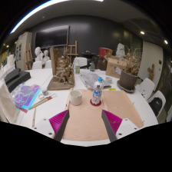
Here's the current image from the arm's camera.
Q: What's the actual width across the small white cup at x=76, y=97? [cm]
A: I'd estimate 8 centimetres.
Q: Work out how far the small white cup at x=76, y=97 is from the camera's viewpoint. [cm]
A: Looks like 43 centimetres.
